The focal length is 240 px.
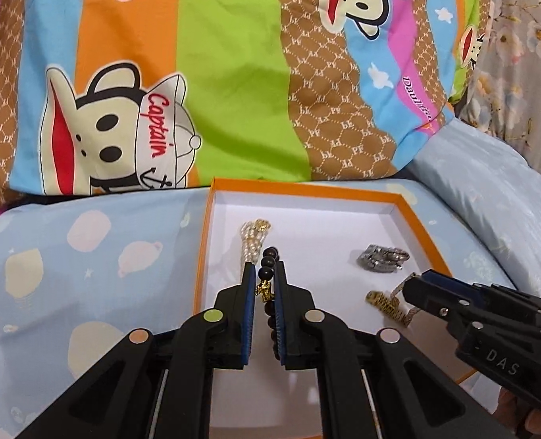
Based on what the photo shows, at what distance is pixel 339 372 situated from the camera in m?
0.052

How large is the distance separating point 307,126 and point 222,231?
0.201m

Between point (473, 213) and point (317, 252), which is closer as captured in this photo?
point (317, 252)

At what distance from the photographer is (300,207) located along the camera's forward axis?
246 mm

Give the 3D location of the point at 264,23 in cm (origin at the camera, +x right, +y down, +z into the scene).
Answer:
(-0.7, -26.9, 25.7)

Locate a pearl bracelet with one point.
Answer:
(254, 239)

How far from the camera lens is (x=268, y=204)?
24.0cm

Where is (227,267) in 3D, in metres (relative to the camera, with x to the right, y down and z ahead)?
(-0.033, 0.037, 0.184)

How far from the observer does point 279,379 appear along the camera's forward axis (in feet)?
0.420

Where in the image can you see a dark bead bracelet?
(268, 261)

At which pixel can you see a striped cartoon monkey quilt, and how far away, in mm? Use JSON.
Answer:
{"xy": [184, 67], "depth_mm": 237}

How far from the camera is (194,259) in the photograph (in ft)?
0.600

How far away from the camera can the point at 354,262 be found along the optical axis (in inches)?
8.21

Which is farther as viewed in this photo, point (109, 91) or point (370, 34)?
point (370, 34)

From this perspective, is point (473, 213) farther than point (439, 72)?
No

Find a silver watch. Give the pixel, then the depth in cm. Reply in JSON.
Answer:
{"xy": [381, 259], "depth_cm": 20.3}

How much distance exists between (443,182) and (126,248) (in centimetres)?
41.4

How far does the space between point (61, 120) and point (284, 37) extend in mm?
318

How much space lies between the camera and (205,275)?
166 millimetres

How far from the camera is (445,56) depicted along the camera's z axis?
451 millimetres

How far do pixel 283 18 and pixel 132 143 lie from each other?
276 mm
